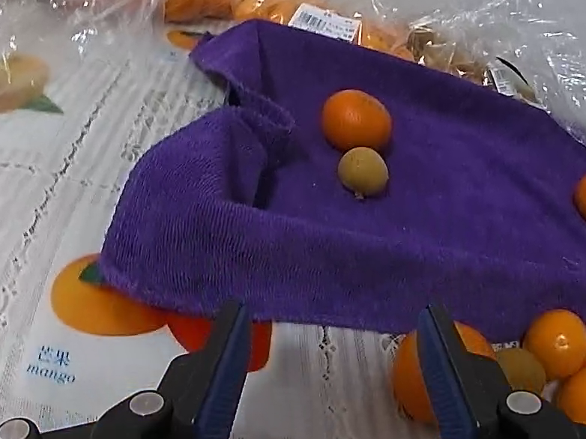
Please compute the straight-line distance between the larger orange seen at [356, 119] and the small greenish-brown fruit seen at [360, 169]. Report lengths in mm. 36 millimetres
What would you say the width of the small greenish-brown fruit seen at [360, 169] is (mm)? 25 millimetres
